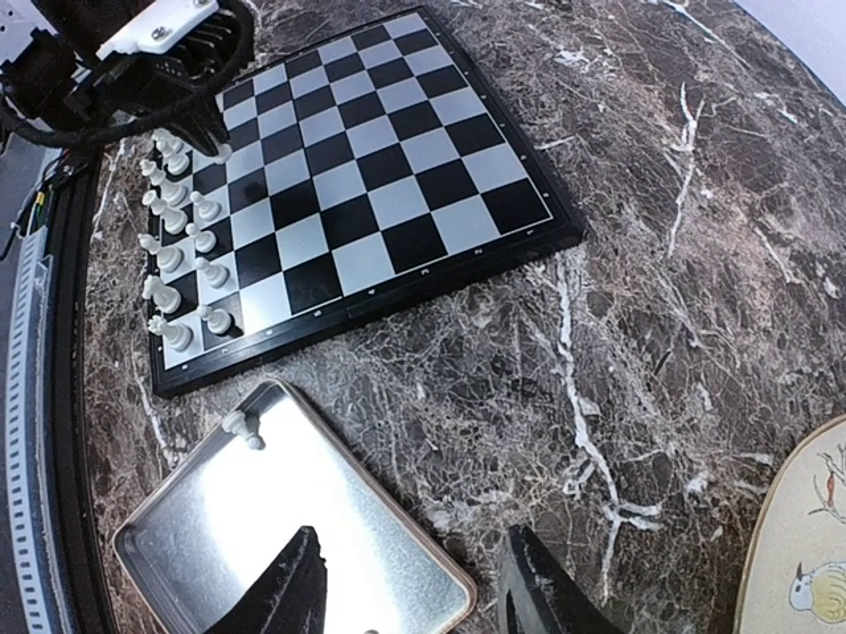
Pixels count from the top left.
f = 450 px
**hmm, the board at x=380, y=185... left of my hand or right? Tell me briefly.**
left

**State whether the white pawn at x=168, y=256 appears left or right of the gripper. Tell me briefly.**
Left, judging by the image.

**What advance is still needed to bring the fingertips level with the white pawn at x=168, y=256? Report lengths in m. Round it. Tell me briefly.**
0.21 m forward.

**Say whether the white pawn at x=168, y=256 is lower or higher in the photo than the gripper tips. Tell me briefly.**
The white pawn at x=168, y=256 is higher in the photo.

